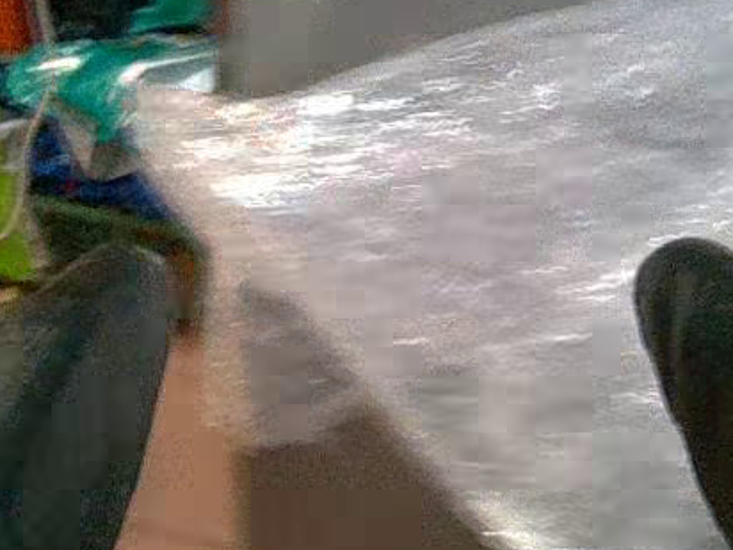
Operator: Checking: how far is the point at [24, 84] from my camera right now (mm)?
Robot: 823 mm or so.
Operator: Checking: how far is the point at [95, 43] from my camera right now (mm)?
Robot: 834 mm or so.
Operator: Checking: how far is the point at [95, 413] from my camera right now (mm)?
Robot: 73 mm or so.
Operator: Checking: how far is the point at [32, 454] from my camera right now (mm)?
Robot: 62 mm or so.
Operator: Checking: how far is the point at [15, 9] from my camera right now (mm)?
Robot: 819 mm or so.
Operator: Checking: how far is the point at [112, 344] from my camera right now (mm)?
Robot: 78 mm or so.
